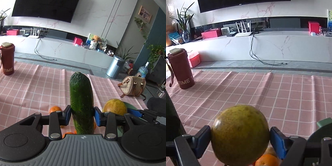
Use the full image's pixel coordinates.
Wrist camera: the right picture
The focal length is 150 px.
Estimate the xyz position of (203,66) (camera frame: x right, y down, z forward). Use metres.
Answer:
(-0.582, -0.210, 1.887)

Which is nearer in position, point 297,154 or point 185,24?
point 297,154

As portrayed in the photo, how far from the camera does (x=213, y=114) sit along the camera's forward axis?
16.78 inches

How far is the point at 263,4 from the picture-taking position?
5.488ft

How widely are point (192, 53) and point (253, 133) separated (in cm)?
206.6

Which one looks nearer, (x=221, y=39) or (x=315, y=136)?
(x=315, y=136)

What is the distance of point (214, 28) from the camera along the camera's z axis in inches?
81.31

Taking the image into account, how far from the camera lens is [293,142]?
8.6cm

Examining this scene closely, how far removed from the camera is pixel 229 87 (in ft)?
1.800

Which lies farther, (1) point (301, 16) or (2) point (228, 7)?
(2) point (228, 7)

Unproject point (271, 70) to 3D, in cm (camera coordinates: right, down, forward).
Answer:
(23.5, -12.9, 153.4)

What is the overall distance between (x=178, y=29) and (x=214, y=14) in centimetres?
70.3

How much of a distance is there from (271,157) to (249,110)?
168 millimetres

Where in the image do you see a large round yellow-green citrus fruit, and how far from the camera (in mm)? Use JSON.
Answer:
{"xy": [240, 135], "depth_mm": 108}

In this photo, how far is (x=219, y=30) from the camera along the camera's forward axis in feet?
6.512

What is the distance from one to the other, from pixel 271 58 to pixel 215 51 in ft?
2.373

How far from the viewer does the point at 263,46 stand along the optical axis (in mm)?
1706

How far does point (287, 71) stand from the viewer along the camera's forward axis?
58.40 inches
